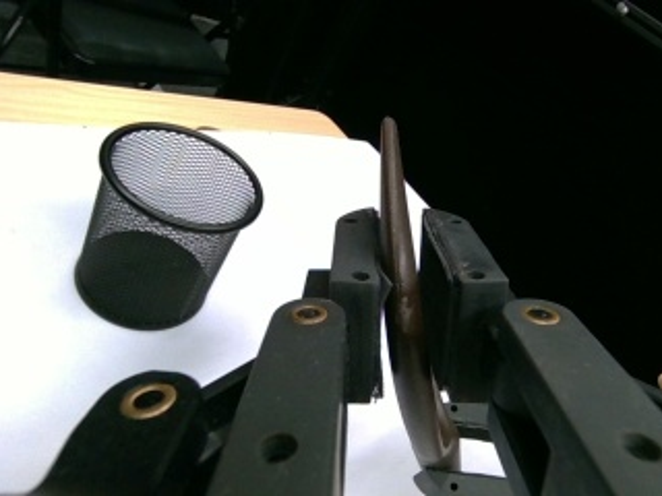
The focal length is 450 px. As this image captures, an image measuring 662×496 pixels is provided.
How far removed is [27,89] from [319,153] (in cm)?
30.2

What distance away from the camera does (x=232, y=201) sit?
0.30 meters

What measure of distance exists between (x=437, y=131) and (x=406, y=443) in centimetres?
114.6

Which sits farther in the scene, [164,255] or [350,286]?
[164,255]

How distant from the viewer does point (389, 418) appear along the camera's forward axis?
33.8 centimetres

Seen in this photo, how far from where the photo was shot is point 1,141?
13.51 inches

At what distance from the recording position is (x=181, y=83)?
1.10 m

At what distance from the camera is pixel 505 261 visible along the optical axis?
121.7 cm

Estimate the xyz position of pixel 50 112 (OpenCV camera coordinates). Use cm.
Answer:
(-24.7, -12.0, 41.4)

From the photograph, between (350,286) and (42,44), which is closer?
(350,286)

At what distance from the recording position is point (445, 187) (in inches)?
52.52

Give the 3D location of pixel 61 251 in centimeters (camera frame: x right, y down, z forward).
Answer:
(-17.4, 0.2, 30.3)

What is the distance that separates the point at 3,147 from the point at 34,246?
0.10 metres

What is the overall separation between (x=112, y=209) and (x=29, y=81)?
28.5 centimetres

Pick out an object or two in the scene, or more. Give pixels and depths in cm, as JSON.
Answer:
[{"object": "cup", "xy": [164, 222], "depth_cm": 22.9}]

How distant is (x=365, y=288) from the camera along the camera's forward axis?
0.08 metres

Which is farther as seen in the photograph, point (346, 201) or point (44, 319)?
point (346, 201)

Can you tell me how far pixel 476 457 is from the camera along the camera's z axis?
13.74 inches
